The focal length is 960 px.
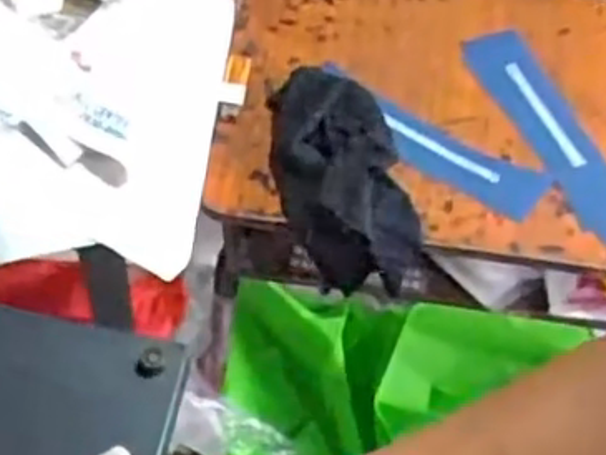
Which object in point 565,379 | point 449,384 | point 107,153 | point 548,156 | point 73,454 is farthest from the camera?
point 449,384

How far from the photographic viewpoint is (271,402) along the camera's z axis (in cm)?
136.3

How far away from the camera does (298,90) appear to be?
35.31 inches

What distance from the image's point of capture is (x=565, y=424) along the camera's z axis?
429mm

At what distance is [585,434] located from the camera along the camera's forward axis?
1.395 ft

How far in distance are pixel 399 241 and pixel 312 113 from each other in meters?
0.141

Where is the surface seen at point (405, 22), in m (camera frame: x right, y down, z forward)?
(0.104, -0.211, 1.013)

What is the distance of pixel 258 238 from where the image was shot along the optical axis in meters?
0.911

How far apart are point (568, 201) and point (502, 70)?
0.562 feet

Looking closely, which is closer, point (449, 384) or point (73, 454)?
point (73, 454)

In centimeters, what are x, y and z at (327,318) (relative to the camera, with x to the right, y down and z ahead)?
(3.5, 13.0, 137.9)

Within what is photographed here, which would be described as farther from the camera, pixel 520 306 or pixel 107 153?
pixel 520 306

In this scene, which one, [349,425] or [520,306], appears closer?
[520,306]

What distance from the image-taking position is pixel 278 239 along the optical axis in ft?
2.979

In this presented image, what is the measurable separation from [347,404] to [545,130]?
587 mm

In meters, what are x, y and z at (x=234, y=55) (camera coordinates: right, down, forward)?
(-0.069, -0.173, 0.970)

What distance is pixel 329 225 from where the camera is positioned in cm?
87.8

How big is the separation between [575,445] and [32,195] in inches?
21.73

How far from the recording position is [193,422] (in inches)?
47.23

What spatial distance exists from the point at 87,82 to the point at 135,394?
37.3 centimetres

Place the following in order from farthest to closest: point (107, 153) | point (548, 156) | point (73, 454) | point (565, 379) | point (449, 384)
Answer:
point (449, 384)
point (548, 156)
point (107, 153)
point (73, 454)
point (565, 379)

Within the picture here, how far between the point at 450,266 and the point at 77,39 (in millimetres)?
425

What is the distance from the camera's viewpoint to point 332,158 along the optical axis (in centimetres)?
88.5
